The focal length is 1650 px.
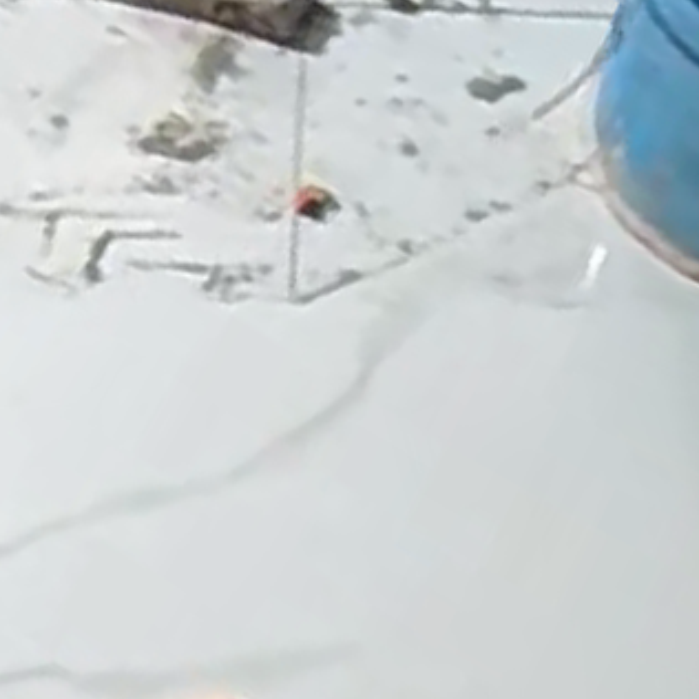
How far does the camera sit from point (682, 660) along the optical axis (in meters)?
0.570

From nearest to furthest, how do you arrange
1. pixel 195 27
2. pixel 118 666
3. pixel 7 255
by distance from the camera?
pixel 118 666 < pixel 7 255 < pixel 195 27

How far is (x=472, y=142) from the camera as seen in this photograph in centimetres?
72.7

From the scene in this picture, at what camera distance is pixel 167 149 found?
0.712m

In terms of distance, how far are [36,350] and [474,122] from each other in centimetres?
22.4

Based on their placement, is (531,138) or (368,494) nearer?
(368,494)

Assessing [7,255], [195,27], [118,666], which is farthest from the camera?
[195,27]

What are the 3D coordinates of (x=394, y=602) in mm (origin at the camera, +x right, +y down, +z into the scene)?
(16, 88, 578)

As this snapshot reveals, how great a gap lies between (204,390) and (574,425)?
0.463 ft

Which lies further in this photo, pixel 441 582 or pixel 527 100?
pixel 527 100

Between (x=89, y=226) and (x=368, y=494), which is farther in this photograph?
(x=89, y=226)

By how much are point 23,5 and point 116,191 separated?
0.395 feet

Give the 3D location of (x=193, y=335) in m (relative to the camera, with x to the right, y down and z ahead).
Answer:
(-0.062, -0.006, 0.653)

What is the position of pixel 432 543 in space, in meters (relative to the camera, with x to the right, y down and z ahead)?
(0.030, 0.069, 0.596)

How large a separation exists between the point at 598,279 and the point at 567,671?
180 mm

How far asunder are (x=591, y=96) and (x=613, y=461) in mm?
171

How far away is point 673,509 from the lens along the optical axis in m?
0.607

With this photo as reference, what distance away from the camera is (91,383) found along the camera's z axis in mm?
633

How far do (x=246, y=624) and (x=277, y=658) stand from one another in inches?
0.67

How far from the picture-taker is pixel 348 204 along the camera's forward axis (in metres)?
0.699

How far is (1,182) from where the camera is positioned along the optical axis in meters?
0.697

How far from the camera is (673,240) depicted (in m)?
0.687

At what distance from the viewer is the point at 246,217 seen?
27.25 inches
